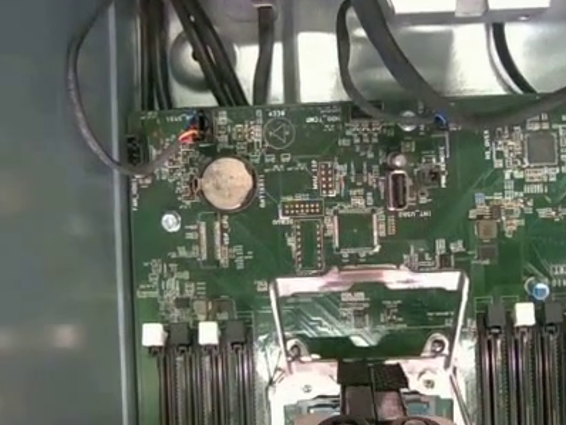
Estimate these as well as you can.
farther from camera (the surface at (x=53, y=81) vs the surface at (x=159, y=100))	the surface at (x=159, y=100)
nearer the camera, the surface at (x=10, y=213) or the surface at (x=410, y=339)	the surface at (x=10, y=213)
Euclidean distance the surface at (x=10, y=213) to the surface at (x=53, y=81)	4.7 cm
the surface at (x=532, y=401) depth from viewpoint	21.5 cm
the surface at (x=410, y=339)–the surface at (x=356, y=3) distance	13.4 cm
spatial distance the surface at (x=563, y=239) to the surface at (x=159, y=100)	17.5 cm
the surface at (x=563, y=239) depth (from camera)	21.4 cm
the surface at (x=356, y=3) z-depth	14.9 cm
